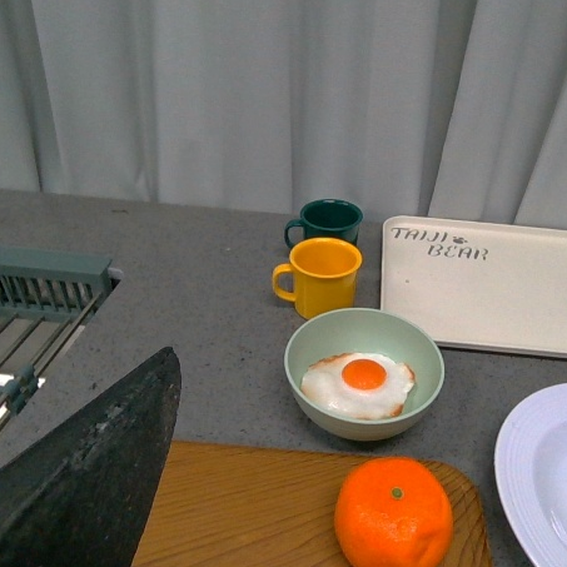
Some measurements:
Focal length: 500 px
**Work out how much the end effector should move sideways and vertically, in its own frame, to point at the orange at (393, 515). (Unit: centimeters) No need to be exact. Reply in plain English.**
It's 2 centimetres right and 21 centimetres down in the gripper's frame.

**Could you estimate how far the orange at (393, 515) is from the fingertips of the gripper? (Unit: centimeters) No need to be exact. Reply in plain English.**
roughly 23 centimetres

